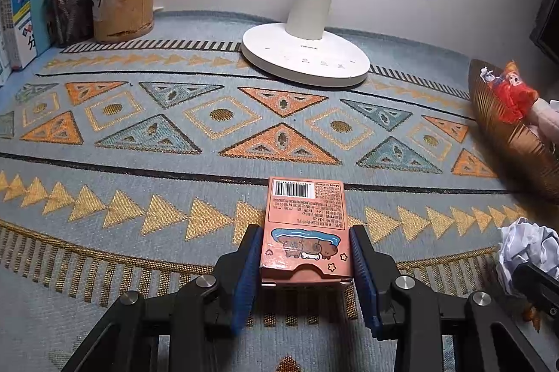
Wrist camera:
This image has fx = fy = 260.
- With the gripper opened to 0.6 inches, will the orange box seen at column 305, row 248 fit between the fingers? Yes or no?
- no
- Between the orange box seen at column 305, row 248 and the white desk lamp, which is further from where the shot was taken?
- That's the white desk lamp.
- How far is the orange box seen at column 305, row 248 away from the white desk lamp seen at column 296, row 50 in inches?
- 9 inches or so.
